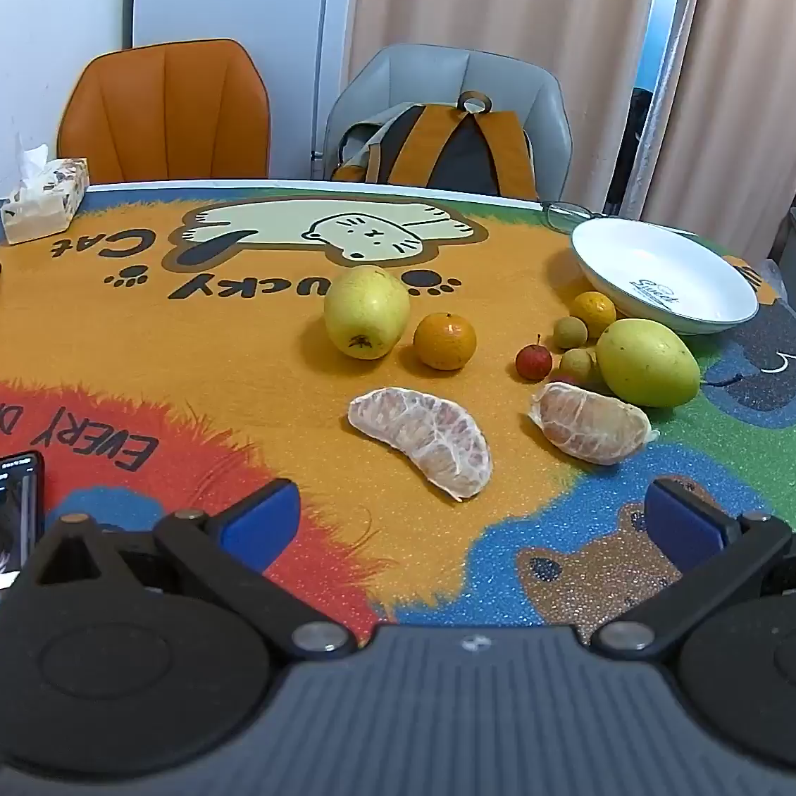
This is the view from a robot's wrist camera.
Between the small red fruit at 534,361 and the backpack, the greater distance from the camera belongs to the backpack.
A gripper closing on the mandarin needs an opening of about 0.04 m.
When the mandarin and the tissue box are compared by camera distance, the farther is the tissue box.
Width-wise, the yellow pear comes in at 0.06 m.
